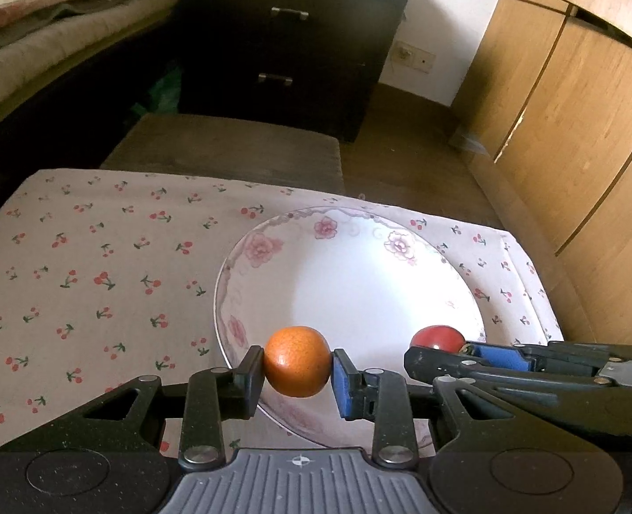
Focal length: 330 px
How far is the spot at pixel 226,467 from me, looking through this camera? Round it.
Estimated at 5 centimetres.
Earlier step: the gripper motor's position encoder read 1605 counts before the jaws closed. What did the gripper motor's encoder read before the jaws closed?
1605 counts
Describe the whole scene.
Two dark grippers reach over a white plate with pink flowers, which sits on a pale cloth printed with cherries. One holds an orange fruit and the other is at a shiny red object. Behind them are dark drawers, wooden cabinet doors and a wall socket above a wooden floor.
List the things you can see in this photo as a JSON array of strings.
["small orange fruit", "round red object", "white plate with pink flowers", "cherry-print cloth", "black gripper", "second gripper", "dark drawers with metal handles", "wooden cabinet doors", "wall socket", "wooden floor"]
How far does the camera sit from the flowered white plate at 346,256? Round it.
It's 27 centimetres away.
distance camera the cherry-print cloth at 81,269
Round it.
Somewhere near 21 centimetres.
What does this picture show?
A black gripper holds a small orange fruit over a flowered white plate, while another gripper at the right is by a round red object.
